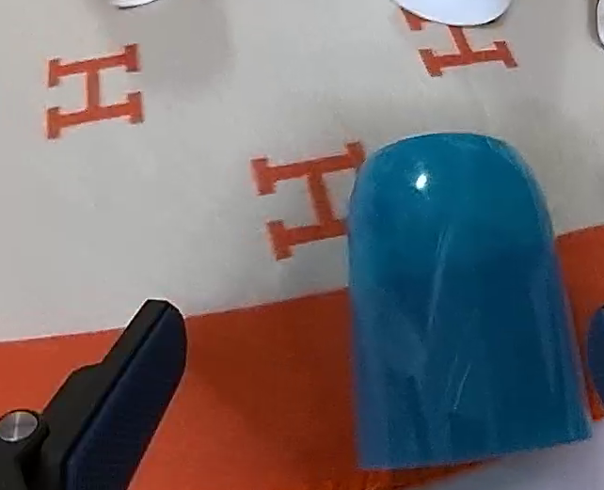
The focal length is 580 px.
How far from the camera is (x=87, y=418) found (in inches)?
3.38

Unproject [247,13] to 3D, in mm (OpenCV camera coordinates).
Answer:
(-28, -110, 263)

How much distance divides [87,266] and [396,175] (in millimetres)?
126

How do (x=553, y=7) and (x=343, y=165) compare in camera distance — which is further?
(x=553, y=7)

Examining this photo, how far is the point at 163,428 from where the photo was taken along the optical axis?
20.0cm

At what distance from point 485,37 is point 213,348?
0.629ft

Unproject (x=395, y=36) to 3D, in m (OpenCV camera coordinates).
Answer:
(0.043, -0.098, 0.259)

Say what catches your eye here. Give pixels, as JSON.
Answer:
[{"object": "blue plastic cup", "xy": [463, 308]}]

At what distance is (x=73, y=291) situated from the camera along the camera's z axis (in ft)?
0.71

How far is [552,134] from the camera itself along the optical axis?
24.2 centimetres

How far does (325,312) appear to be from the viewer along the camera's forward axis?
0.705 feet

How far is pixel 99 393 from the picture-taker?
91 millimetres

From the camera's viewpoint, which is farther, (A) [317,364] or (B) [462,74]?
(B) [462,74]

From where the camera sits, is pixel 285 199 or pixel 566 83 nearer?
pixel 285 199

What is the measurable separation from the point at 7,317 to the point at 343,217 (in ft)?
0.47

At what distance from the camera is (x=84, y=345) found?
20.9cm

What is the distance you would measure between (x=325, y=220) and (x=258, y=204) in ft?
0.09

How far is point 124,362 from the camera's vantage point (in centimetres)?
9.9
